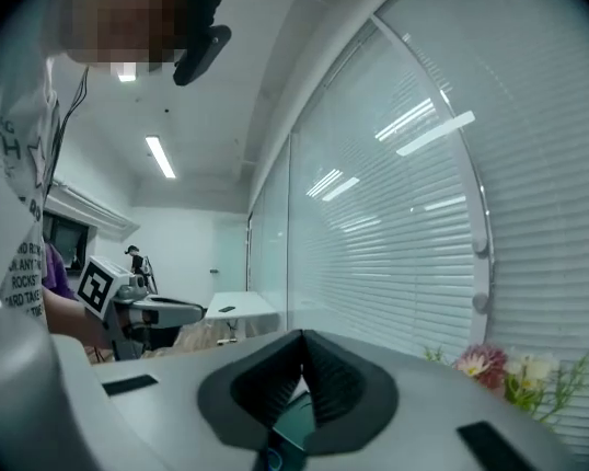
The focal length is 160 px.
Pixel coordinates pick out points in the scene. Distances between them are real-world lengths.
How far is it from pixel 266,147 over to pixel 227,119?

Approximately 0.88 metres.

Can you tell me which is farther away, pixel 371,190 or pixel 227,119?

Pixel 227,119.

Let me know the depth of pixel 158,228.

Approximately 3.50 metres.

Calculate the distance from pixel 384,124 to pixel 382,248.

Approximately 0.44 metres.

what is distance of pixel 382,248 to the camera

Approximately 0.47 metres.

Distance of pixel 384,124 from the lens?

Approximately 0.48 metres.

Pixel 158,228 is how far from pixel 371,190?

Approximately 4.71 metres.

